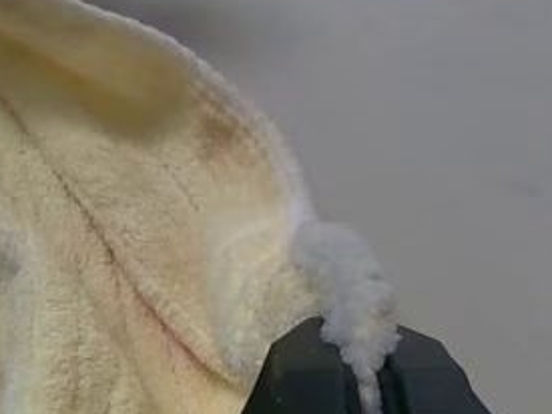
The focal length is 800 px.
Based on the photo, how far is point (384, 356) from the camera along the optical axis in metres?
0.079

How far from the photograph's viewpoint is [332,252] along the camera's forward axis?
0.100 metres

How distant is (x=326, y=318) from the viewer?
8.9 cm

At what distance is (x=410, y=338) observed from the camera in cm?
8.2

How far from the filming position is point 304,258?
107mm

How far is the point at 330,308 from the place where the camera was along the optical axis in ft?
0.294

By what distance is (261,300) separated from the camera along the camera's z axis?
4.94 inches

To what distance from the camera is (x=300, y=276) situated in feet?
0.363

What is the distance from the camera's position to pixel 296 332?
8.9cm
